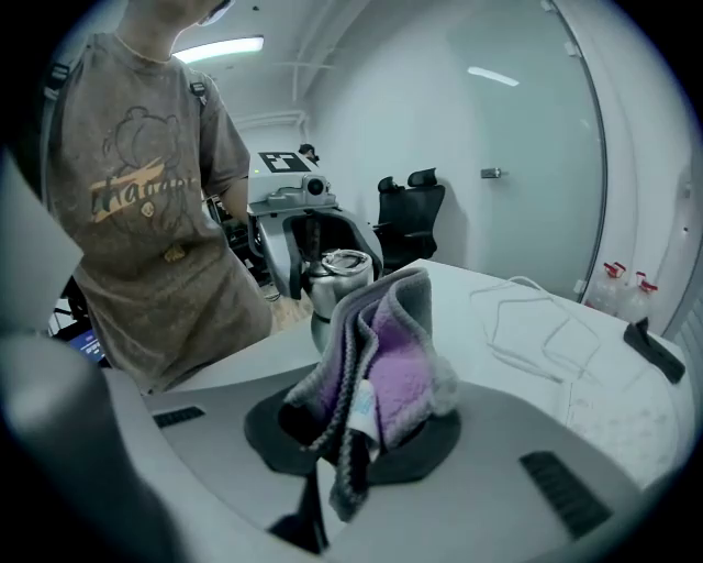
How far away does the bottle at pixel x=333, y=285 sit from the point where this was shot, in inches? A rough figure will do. The camera is 4 in from the bottle at pixel x=333, y=285.
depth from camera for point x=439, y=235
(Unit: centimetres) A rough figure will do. That's 167 cm.
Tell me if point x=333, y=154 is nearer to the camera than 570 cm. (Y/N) Y
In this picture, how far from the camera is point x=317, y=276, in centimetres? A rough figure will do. 10 cm or so.
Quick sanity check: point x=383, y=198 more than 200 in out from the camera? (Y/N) N
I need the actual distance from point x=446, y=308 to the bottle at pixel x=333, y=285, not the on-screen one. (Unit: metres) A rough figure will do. About 0.21 m, straight-line.
